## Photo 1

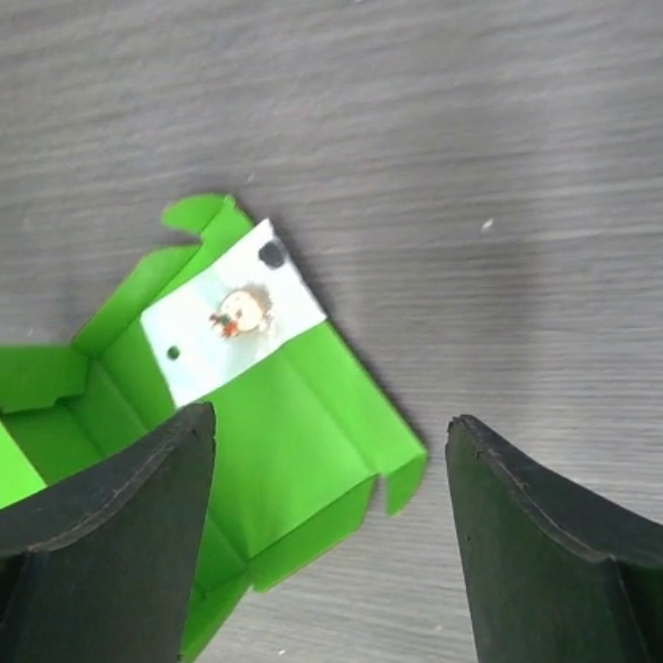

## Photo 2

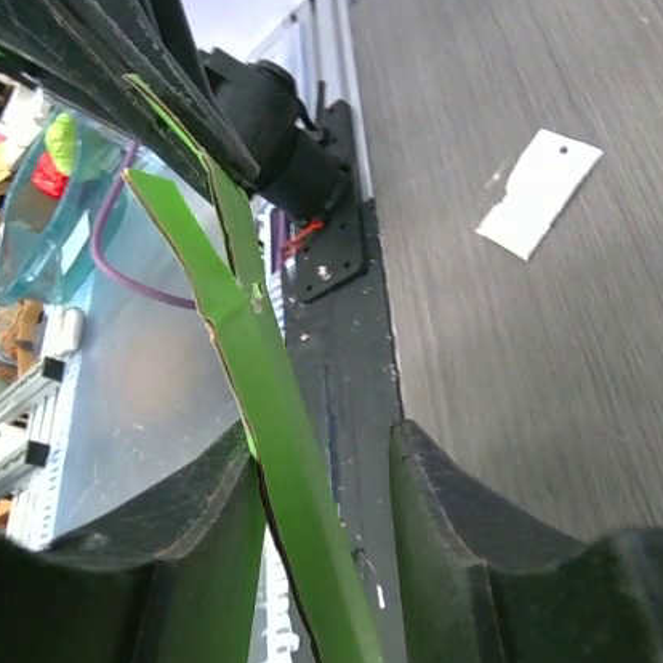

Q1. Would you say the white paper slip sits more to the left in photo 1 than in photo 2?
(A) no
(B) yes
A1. B

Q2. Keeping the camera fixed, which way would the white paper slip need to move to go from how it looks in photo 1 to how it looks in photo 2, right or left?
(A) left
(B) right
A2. B

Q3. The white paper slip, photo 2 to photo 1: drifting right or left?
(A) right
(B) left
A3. B

